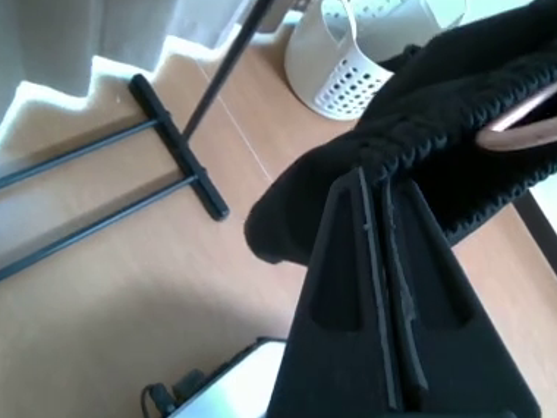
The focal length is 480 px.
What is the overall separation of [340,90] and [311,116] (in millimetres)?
145

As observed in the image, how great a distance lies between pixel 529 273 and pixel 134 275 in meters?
1.294

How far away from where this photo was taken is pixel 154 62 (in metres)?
1.133

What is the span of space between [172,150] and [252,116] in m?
0.254

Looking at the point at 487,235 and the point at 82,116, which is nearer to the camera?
the point at 82,116

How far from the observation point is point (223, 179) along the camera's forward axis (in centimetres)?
120.1

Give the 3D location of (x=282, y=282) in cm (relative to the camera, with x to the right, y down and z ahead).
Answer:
(1.1, 17.7, 115.8)

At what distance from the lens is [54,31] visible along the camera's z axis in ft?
2.825

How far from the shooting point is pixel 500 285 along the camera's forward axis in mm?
1505

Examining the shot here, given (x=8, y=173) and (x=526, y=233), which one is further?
(x=526, y=233)

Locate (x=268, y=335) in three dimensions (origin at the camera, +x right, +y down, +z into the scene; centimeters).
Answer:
(-2.0, 28.9, 110.1)

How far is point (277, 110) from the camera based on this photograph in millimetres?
1339

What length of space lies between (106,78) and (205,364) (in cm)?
70.0

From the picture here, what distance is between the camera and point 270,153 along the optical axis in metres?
1.281

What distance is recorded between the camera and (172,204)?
1132 millimetres

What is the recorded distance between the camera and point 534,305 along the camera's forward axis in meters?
1.525

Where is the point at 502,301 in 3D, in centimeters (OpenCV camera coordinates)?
(73.1, 30.4, 148.1)

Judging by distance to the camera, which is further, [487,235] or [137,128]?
[487,235]

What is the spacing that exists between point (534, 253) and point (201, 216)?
3.949 ft

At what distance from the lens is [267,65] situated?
1.385m

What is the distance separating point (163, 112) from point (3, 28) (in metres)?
0.402
